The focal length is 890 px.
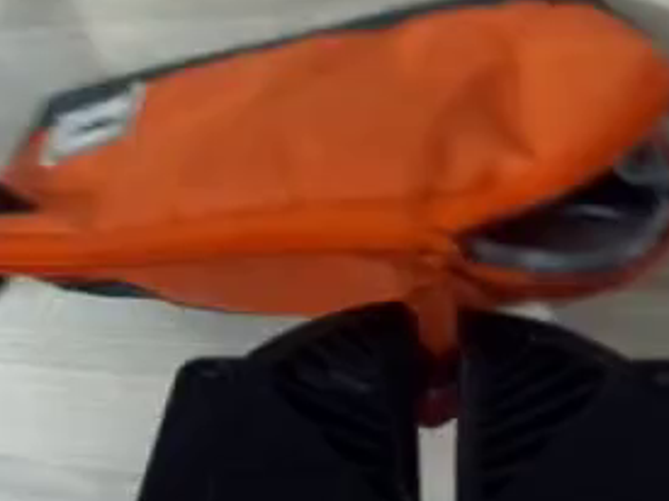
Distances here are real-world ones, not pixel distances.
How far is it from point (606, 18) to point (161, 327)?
0.21 metres

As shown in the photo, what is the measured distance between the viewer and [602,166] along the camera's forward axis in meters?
0.20

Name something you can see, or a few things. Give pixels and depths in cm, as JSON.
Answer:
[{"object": "bag", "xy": [349, 144], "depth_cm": 21.5}]

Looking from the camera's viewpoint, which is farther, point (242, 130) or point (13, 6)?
point (13, 6)

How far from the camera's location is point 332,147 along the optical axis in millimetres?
217

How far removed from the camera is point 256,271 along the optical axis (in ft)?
0.75

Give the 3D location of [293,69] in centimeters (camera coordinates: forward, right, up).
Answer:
(24.7, -1.1, 5.0)

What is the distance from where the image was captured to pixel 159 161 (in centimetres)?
24.5

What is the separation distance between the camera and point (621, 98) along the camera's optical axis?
0.658 ft

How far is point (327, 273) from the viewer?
0.22 meters

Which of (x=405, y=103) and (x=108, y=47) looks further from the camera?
(x=108, y=47)

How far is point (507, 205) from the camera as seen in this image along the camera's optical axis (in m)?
0.20

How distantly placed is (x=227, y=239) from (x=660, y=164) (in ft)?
0.37

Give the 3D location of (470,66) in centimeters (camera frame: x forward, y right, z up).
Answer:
(22.0, 3.4, 4.6)

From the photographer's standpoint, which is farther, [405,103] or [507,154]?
[405,103]

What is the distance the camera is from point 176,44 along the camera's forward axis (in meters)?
0.32

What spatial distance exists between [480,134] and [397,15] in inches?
3.42

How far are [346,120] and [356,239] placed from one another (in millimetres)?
37
